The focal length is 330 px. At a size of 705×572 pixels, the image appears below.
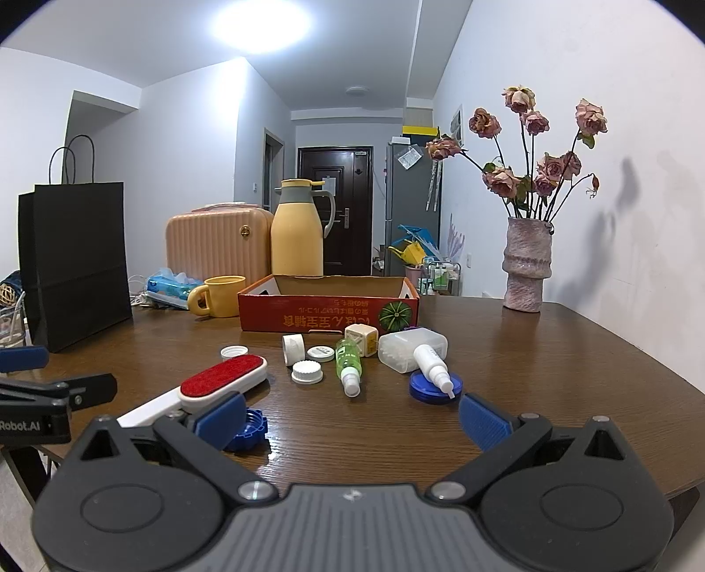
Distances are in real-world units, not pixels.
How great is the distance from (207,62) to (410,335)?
3.637 meters

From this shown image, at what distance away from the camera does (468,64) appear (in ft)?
5.551

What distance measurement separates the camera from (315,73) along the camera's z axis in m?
2.984

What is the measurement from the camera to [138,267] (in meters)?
3.073

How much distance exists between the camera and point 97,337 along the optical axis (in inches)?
20.70

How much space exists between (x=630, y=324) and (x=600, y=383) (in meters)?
0.312

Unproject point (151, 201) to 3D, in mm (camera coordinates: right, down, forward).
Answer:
(-2160, -1244, 2860)

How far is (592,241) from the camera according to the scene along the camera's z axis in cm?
70.8

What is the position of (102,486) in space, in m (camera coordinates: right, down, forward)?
(-0.051, 0.034, 0.045)

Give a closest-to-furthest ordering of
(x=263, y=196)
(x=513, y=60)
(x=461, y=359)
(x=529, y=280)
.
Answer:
(x=461, y=359)
(x=529, y=280)
(x=513, y=60)
(x=263, y=196)

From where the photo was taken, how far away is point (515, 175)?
124.3 cm

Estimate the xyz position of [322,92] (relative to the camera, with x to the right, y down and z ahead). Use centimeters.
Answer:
(-42.2, -299.8, 359.5)

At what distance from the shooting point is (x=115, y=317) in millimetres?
610

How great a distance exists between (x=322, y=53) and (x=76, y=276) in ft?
10.953

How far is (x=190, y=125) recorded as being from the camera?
2.615 m

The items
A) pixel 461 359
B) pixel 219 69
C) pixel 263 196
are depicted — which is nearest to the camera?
pixel 461 359

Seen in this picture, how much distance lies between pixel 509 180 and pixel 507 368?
390 millimetres

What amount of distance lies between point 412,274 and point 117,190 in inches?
104.85

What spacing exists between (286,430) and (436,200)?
3.243 m

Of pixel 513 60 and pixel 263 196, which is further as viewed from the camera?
pixel 263 196

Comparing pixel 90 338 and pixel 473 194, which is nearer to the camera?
pixel 90 338

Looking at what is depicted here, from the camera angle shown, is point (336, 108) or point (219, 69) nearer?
point (219, 69)

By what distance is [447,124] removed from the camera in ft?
8.589
